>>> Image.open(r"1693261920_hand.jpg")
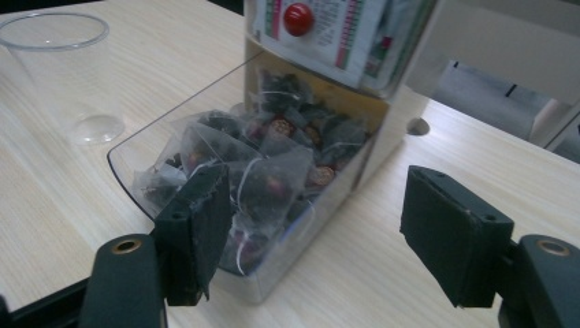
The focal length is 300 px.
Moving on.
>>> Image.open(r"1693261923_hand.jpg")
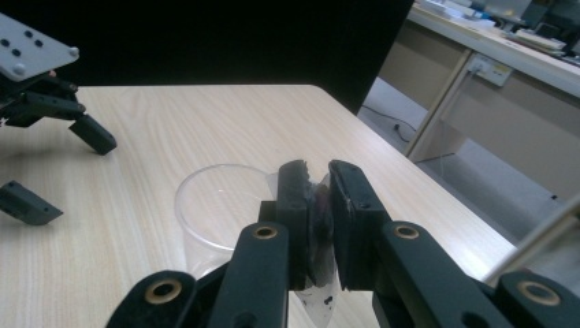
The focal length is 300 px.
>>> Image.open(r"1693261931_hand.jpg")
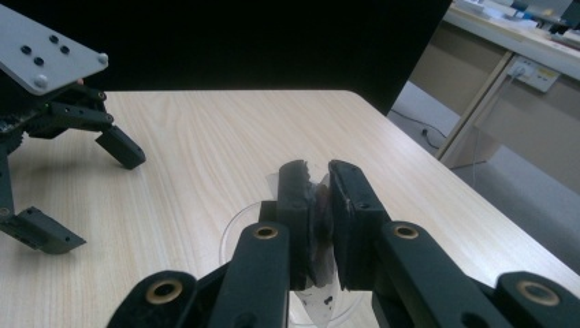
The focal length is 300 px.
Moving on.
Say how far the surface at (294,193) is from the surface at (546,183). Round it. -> Approximately 242 cm
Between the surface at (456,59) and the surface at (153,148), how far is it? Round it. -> Approximately 157 cm
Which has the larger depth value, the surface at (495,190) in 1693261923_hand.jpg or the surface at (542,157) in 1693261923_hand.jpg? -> The surface at (495,190) in 1693261923_hand.jpg
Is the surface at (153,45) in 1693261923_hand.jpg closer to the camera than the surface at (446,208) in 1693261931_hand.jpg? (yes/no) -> No
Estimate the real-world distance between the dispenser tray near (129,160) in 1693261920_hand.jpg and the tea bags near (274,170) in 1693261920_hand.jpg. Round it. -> Approximately 10 cm
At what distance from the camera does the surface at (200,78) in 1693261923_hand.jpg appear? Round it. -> Approximately 91 cm
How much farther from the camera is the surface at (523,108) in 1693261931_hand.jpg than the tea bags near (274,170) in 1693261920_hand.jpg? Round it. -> 110 cm
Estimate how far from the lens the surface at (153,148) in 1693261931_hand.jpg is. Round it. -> Approximately 31 cm
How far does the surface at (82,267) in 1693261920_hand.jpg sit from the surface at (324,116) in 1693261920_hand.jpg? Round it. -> Approximately 20 cm
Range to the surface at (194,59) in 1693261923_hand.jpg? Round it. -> Approximately 86 cm
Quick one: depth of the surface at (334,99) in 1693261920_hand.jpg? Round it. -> Approximately 23 cm
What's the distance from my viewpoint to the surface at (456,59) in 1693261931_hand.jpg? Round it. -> Approximately 145 cm
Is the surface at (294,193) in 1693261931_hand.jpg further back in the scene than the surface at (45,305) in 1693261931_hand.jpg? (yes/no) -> No
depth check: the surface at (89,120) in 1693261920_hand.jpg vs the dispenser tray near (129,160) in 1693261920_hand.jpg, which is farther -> The surface at (89,120) in 1693261920_hand.jpg
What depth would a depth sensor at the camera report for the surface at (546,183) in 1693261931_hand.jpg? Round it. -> Approximately 187 cm
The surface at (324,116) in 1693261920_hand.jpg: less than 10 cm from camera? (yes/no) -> No
